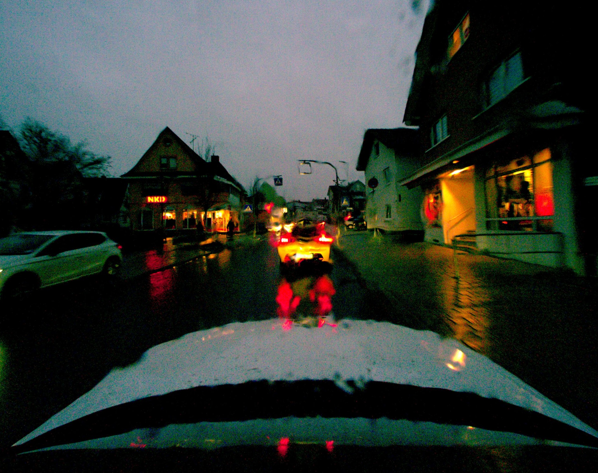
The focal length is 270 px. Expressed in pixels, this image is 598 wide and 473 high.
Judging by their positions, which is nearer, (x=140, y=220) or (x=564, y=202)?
(x=564, y=202)

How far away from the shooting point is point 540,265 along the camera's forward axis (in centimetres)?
660

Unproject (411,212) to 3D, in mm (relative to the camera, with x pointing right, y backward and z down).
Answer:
(7862, -18586, -1647)

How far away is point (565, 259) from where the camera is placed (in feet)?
19.9

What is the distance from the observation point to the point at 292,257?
828 cm

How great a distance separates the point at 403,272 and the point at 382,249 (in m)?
5.11

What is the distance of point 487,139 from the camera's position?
6825 mm

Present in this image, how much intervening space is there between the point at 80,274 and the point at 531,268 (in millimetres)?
11451

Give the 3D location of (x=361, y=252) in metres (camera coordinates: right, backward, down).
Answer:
(2.79, -11.96, 0.66)

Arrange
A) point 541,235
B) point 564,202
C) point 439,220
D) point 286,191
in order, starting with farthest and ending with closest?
point 286,191
point 439,220
point 541,235
point 564,202

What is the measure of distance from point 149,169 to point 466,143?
110 ft

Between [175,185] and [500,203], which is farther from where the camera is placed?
[175,185]

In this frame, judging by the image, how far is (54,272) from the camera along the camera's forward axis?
20.7ft

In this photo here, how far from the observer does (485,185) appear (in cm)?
880

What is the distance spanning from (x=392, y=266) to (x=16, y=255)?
9.05 m

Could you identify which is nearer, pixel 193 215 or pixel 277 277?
pixel 277 277

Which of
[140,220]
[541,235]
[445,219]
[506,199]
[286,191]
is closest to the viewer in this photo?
[541,235]

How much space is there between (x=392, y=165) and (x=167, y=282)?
16.9m

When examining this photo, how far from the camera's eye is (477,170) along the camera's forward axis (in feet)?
29.0

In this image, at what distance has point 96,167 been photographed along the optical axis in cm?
1340

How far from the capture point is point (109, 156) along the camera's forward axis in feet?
43.5

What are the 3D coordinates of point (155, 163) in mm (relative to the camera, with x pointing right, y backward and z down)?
(-17155, -31646, -8629)

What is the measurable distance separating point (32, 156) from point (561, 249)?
2086cm
